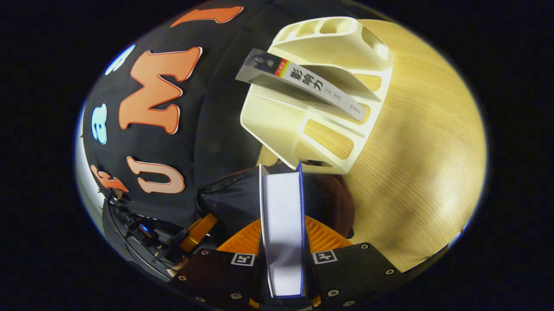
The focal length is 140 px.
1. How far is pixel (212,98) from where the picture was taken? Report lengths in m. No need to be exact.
Around 0.40 m.
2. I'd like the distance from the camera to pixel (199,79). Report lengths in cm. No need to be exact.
About 33 cm from the camera.
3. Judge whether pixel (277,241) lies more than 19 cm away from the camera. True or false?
False.
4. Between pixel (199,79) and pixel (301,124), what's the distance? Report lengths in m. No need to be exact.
Roughly 0.38 m in a straight line.
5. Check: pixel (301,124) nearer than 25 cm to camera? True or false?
False.
